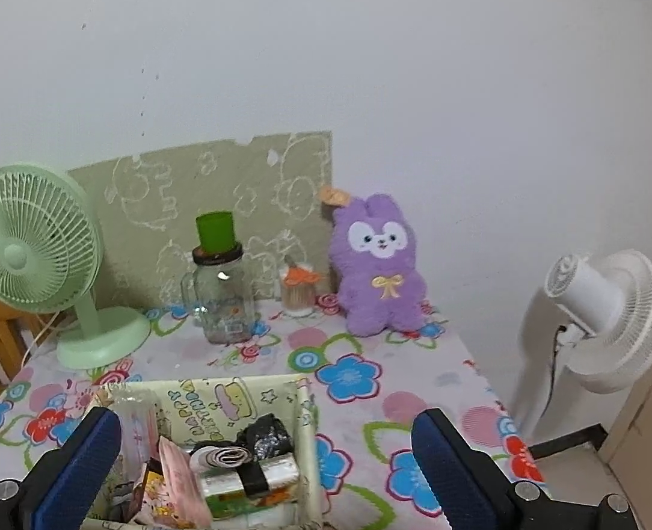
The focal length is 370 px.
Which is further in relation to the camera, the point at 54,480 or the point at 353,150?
the point at 353,150

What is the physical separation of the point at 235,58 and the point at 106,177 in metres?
0.29

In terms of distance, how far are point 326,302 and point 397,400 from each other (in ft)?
0.83

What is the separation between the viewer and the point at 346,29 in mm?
504

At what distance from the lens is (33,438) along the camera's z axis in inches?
12.19

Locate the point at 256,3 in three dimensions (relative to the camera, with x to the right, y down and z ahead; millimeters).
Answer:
(-87, -414, 468)

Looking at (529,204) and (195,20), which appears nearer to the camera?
(195,20)

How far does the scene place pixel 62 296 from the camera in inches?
15.44

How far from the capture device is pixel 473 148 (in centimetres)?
60.2

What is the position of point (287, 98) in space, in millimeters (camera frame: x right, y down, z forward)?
(-52, -260, 536)

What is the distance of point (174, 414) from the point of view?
11.62 inches

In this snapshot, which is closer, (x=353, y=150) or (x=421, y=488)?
(x=421, y=488)

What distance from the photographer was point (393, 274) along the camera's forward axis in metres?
0.52

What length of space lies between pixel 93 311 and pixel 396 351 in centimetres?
46.5

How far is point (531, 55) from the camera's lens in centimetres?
54.3

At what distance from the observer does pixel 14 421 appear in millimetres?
329

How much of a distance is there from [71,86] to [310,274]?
1.681 feet

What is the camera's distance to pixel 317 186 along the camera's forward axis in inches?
23.43

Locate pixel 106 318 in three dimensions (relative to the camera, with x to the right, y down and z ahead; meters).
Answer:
(-0.372, 0.085, 0.546)

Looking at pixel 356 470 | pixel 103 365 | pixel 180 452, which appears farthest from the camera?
pixel 103 365

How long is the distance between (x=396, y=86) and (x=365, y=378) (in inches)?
17.65

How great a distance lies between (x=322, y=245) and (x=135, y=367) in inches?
14.15

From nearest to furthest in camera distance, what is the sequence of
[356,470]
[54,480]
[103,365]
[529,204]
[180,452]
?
1. [54,480]
2. [180,452]
3. [356,470]
4. [103,365]
5. [529,204]
